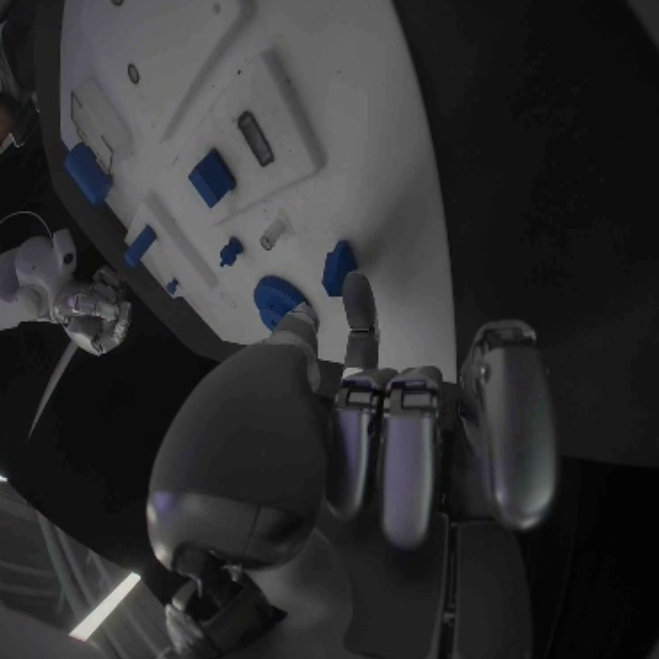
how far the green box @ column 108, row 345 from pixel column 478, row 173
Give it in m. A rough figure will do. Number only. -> Not in view.
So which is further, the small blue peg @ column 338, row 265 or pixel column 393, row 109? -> small blue peg @ column 338, row 265
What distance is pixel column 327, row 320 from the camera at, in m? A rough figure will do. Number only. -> 0.20
